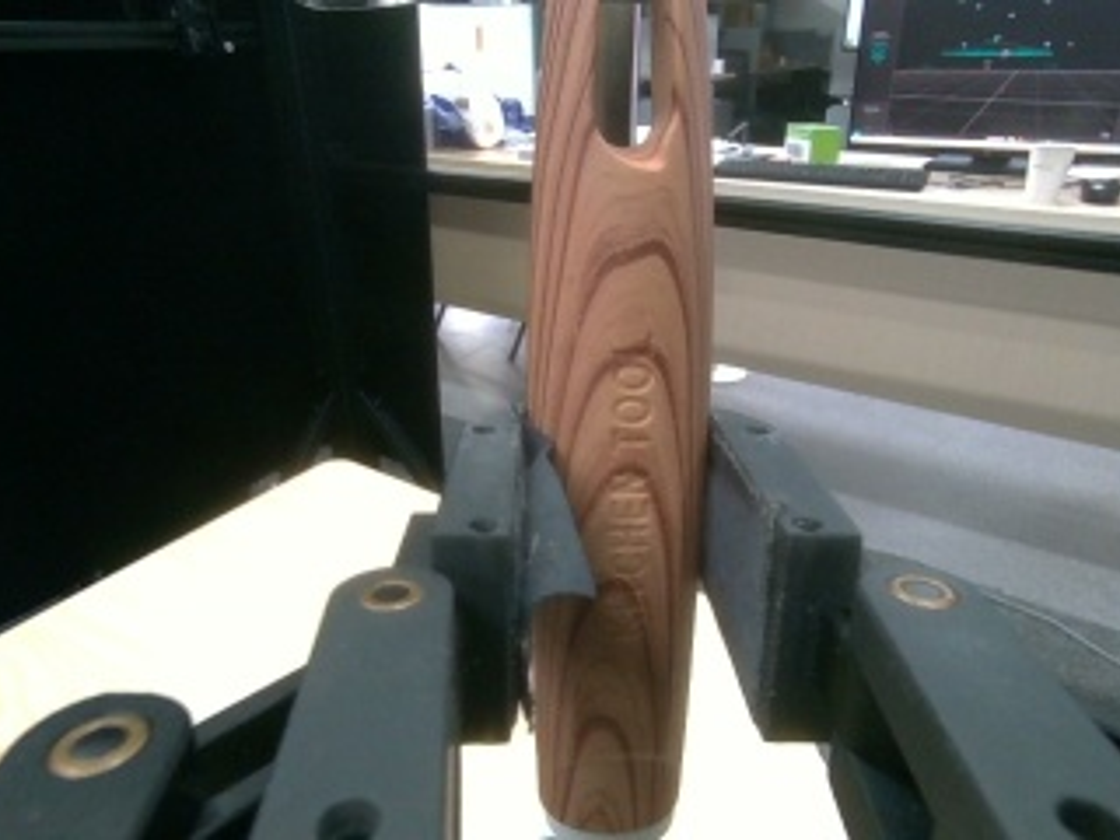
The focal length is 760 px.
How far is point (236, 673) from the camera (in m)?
0.51
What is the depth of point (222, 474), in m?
1.50
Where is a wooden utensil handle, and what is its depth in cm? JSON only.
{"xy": [621, 215], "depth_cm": 8.9}
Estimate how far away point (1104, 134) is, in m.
1.47
